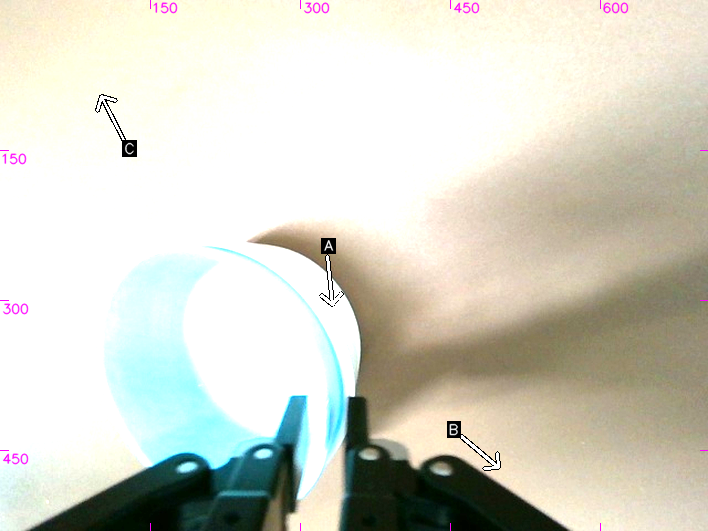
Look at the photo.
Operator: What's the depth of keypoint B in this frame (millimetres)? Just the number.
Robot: 213
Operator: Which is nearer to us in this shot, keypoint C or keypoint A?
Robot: keypoint A
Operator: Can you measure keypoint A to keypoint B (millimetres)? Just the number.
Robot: 119
